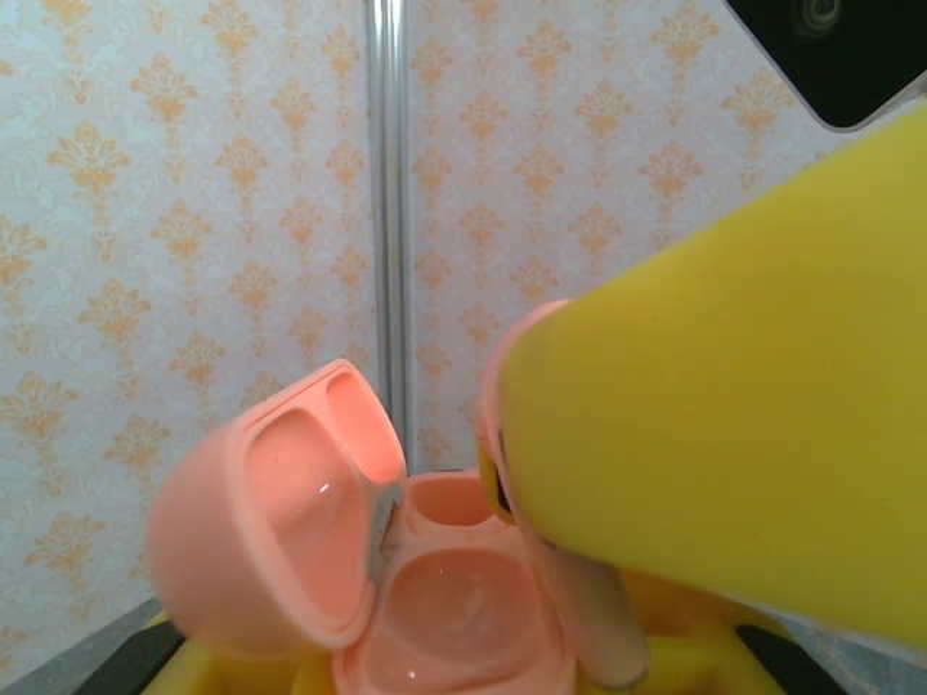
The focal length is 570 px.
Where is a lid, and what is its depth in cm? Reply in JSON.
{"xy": [275, 597], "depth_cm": 5.2}
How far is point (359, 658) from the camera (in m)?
0.061
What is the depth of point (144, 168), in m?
0.485
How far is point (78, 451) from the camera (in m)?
0.478
